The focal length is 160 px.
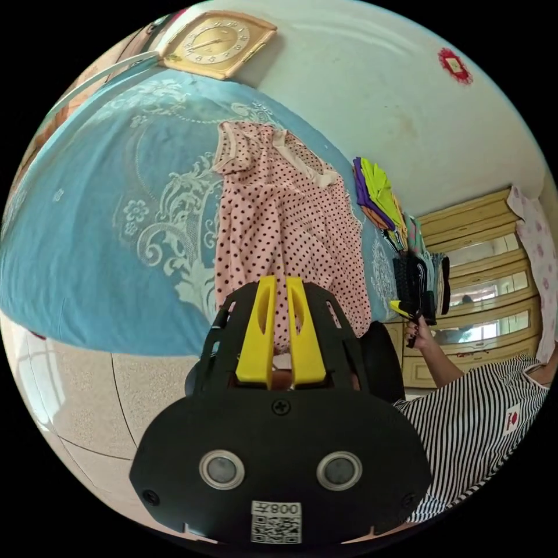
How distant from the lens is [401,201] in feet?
4.143

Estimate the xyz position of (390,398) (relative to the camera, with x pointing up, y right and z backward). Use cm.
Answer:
(-39.7, 38.0, -40.7)

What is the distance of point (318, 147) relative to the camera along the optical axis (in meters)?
0.618

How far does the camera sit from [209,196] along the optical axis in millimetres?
262

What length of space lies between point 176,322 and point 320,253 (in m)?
0.343

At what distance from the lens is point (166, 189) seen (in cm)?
21.0

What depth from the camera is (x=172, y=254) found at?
0.692 ft

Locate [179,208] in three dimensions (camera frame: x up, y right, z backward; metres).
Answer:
(0.128, -0.173, -0.224)

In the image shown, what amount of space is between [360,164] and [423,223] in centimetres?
135.5

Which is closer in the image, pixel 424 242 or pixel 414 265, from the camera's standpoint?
pixel 414 265

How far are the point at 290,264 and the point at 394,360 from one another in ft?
1.957

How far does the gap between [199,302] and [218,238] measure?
0.111 metres

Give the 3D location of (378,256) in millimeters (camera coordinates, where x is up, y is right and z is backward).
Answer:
(156, 521, -789)

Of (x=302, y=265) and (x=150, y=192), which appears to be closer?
(x=150, y=192)

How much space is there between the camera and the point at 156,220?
0.648 feet

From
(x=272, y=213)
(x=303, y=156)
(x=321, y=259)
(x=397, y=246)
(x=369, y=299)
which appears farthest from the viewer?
(x=397, y=246)

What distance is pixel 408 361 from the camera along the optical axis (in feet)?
4.687

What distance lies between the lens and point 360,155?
82.9 cm

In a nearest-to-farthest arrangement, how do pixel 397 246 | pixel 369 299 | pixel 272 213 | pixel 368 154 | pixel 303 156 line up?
1. pixel 272 213
2. pixel 303 156
3. pixel 369 299
4. pixel 368 154
5. pixel 397 246

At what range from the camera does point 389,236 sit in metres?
0.966

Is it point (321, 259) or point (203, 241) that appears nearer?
point (203, 241)

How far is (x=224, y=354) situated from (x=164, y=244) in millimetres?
223

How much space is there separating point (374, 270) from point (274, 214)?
0.604 metres
